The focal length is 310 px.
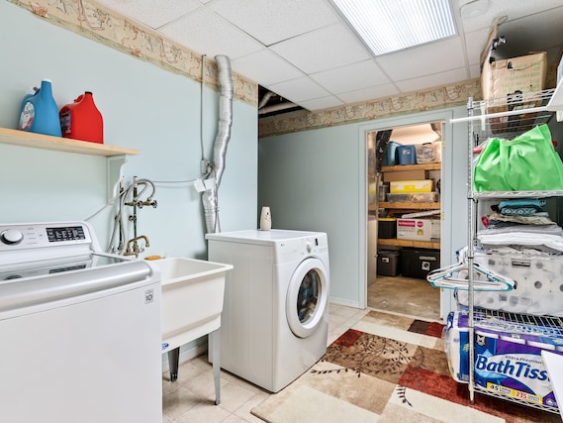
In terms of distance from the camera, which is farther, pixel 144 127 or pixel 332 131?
pixel 332 131

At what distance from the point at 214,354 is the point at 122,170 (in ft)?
3.99

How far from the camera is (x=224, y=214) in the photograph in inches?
107

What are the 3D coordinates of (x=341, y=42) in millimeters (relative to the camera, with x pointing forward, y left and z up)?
(2227, -424, 1194)

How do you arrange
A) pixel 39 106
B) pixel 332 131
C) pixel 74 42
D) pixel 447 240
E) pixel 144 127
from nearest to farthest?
pixel 39 106 < pixel 74 42 < pixel 144 127 < pixel 447 240 < pixel 332 131

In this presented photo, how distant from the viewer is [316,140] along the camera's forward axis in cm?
383

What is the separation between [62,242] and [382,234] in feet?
15.1

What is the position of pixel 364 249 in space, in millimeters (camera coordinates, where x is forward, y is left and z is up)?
(3575, -935, -425)

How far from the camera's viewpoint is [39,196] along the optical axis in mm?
1570

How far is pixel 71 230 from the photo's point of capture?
59.6 inches

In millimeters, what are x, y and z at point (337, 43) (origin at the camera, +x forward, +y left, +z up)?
(2239, -398, 1194)

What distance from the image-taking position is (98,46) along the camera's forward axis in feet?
5.98

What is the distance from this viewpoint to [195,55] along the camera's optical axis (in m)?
2.43

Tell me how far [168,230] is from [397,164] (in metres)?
3.85

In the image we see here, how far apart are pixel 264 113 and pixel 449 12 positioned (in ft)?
8.08

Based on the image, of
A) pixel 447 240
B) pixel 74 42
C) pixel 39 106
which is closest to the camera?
pixel 39 106

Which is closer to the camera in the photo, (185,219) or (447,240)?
(185,219)

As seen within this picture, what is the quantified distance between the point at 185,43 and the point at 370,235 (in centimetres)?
332

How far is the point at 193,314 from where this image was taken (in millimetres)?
1675

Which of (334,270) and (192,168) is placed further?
(334,270)

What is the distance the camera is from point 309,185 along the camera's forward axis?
154 inches

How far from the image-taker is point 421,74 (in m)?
2.80

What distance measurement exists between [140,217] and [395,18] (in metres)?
2.06
